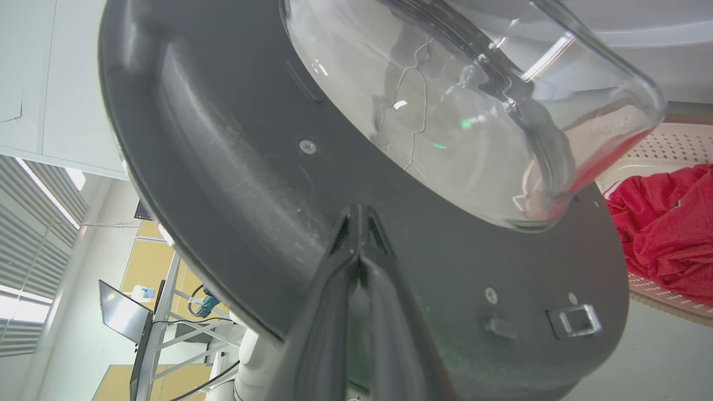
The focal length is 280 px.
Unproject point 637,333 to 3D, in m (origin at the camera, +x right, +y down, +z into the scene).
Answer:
(0.477, 0.226, 0.432)

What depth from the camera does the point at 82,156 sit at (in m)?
0.856

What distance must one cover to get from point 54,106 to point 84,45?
0.204 m

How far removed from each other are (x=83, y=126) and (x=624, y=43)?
1268mm

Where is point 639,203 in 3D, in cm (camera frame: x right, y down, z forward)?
(44.0, 0.7, 40.1)

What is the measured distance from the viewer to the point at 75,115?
0.807 m

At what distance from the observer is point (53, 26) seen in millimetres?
728

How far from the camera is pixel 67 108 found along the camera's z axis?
79.6 centimetres

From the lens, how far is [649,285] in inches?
14.47

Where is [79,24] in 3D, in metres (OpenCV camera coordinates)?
(-0.780, -0.499, 0.745)

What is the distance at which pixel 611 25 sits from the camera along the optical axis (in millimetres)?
323

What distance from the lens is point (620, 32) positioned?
1.056ft

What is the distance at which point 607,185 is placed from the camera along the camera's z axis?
47.0 cm

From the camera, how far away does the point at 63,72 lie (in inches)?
30.21
